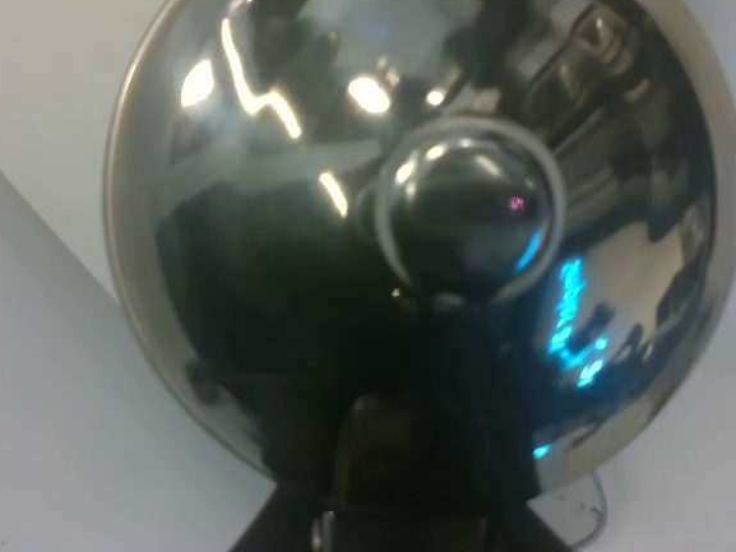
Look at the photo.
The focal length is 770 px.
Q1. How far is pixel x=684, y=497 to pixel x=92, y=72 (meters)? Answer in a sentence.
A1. The vector from pixel x=684, y=497 to pixel x=92, y=72 has a length of 0.264 m.

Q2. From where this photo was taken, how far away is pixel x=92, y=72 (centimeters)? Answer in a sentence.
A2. The estimated depth of pixel x=92, y=72 from the camera is 28.1 cm.

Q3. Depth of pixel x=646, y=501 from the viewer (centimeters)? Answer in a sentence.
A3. Pixel x=646, y=501 appears at a camera distance of 29.8 cm.

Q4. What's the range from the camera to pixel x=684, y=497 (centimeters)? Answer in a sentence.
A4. In this image, the depth of pixel x=684, y=497 is roughly 28.6 cm.

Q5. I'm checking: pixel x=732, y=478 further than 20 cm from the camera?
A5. Yes

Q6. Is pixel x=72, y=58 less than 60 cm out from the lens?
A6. Yes

